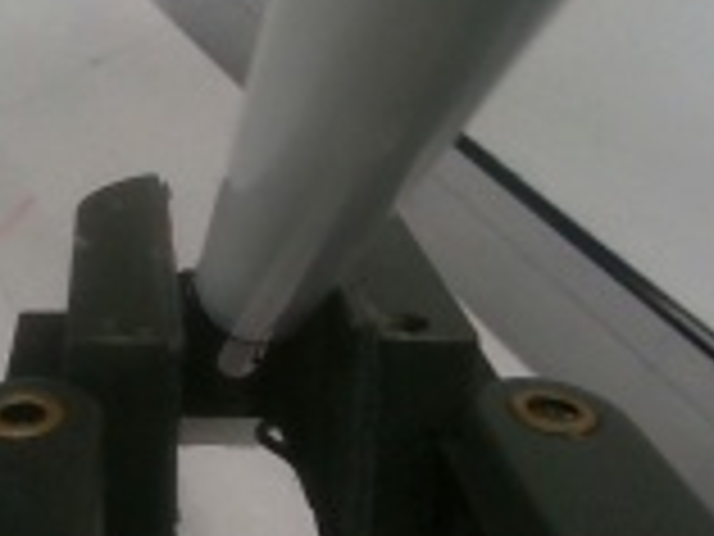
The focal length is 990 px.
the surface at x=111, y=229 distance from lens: 9.7 cm
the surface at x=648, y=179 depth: 16.0 cm
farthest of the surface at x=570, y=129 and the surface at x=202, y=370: the surface at x=570, y=129
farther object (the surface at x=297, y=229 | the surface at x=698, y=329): the surface at x=698, y=329
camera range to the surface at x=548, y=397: 7.9 cm
